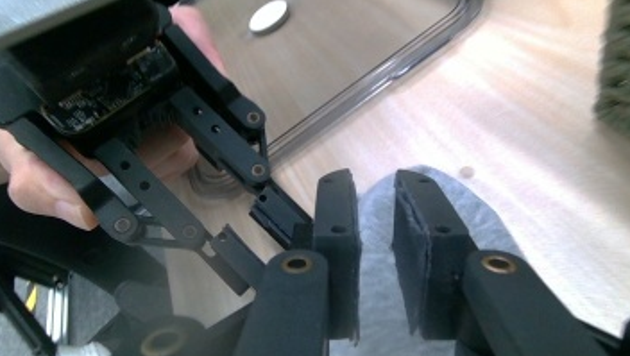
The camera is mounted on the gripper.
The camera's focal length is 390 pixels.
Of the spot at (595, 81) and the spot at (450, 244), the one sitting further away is the spot at (595, 81).
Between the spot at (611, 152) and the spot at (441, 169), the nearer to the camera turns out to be the spot at (611, 152).
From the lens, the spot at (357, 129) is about 21 centimeters away.
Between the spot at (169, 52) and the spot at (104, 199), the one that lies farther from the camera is the spot at (169, 52).
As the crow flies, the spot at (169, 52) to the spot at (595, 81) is 18 centimeters.
